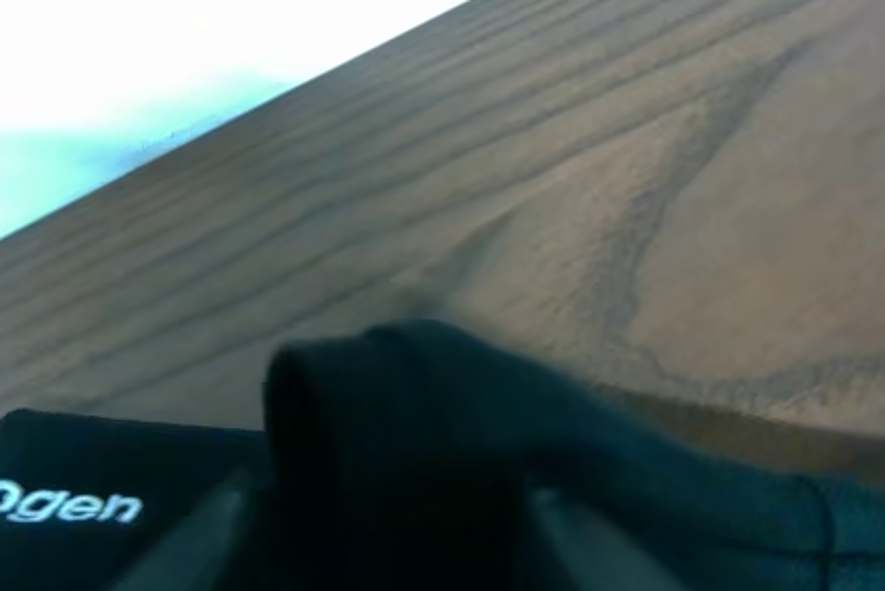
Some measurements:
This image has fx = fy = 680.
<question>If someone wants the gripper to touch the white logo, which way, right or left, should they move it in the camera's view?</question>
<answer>left</answer>
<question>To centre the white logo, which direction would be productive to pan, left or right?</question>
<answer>left</answer>
